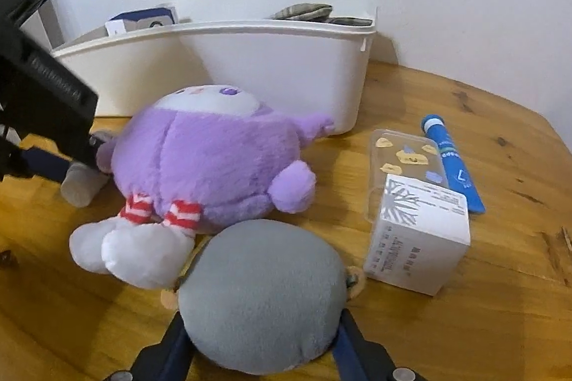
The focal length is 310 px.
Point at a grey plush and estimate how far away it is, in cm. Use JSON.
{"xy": [263, 294], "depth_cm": 9.9}
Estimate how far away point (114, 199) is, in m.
0.187
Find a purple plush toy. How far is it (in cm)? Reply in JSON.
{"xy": [208, 159], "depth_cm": 11.9}
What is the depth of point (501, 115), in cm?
25.9
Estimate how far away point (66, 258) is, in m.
0.158
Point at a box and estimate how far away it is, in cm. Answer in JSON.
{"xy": [421, 231], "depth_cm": 10.6}
